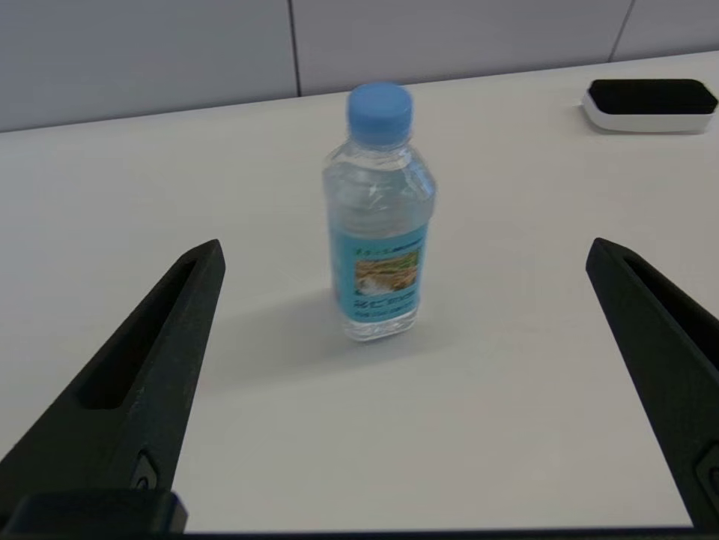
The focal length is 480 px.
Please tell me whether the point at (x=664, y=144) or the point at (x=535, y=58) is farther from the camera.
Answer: point at (x=535, y=58)
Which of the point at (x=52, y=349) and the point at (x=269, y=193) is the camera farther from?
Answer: point at (x=269, y=193)
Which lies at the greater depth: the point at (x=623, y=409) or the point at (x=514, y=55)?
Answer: point at (x=514, y=55)
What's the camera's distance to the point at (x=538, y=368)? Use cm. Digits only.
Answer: 33.1
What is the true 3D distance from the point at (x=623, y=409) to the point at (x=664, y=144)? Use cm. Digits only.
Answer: 32.7
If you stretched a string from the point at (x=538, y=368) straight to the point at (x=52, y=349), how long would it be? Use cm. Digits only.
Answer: 34.3
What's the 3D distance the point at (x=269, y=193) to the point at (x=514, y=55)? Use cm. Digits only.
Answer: 35.7
